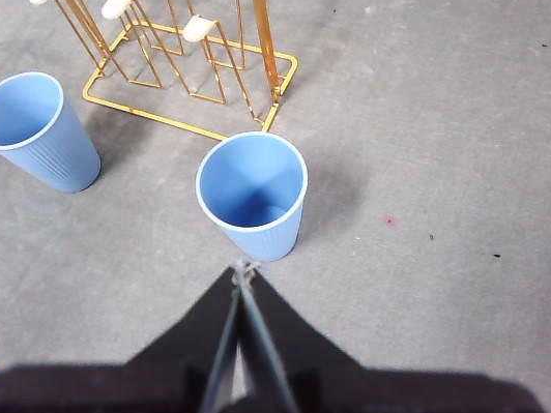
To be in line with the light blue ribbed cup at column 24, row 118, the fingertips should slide 217 millimeters left.
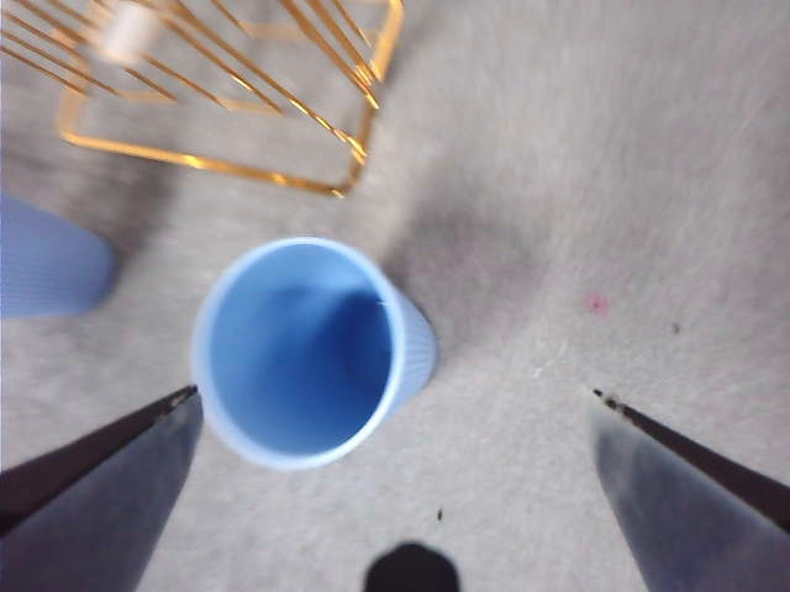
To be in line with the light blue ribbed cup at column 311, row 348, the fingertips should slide 48 millimeters left.
